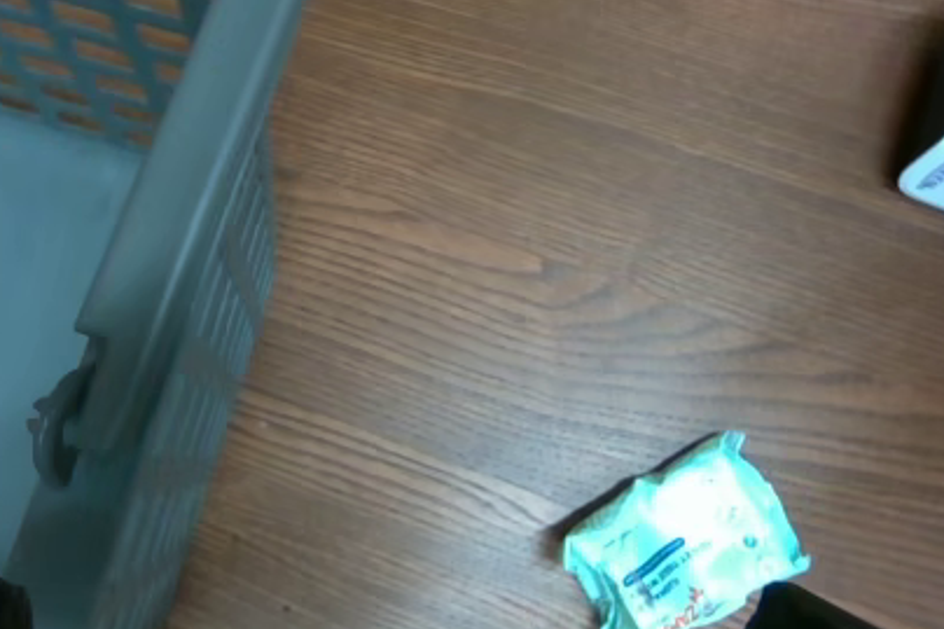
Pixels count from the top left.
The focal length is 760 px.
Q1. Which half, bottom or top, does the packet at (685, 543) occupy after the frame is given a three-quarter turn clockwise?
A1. Top

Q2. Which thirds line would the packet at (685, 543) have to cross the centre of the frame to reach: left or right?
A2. Left

